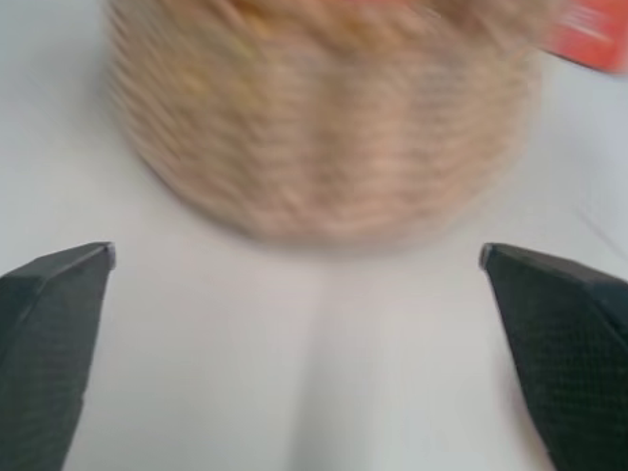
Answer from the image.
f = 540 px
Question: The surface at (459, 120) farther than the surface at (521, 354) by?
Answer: approximately 3.7 in

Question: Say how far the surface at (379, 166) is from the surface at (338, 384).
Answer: approximately 3.0 in

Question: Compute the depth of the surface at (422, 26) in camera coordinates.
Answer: approximately 6.3 in

